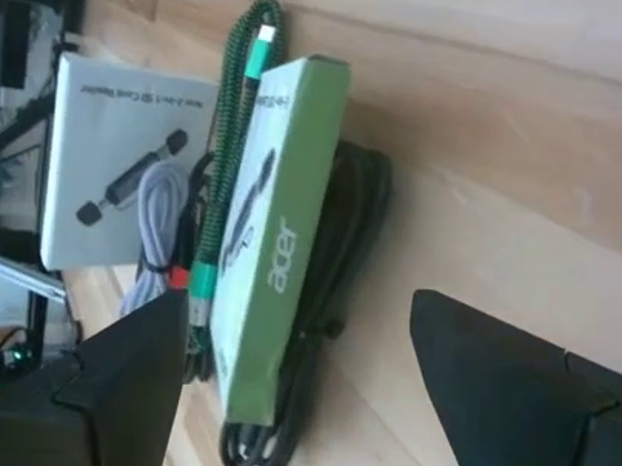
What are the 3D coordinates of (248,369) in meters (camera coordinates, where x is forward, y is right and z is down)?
(0.162, -0.021, 0.045)

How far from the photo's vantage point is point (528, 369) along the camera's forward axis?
7.3 cm

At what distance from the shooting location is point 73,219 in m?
0.271

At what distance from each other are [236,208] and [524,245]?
11.9cm

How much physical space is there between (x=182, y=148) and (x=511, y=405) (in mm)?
250

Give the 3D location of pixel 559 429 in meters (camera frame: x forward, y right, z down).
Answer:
(0.067, 0.031, 0.025)

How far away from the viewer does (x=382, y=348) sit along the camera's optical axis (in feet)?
0.592

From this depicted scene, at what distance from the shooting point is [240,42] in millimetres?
232

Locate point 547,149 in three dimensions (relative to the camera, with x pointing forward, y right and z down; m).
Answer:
(0.135, 0.060, -0.022)

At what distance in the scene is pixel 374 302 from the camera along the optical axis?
0.184 meters

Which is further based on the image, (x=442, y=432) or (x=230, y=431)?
(x=230, y=431)

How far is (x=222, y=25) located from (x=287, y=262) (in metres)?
0.186

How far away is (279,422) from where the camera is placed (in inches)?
8.11

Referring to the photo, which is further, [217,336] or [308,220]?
[217,336]

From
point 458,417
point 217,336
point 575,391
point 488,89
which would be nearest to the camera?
point 575,391

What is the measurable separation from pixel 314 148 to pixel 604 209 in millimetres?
75

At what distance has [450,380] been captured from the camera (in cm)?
9.3

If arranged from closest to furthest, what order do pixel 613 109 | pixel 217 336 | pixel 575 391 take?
pixel 575 391 → pixel 613 109 → pixel 217 336

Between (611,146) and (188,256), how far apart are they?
0.678ft

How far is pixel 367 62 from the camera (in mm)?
188

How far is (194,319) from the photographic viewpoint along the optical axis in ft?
0.763

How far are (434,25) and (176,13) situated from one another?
0.236 m

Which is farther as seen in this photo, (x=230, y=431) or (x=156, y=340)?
(x=230, y=431)
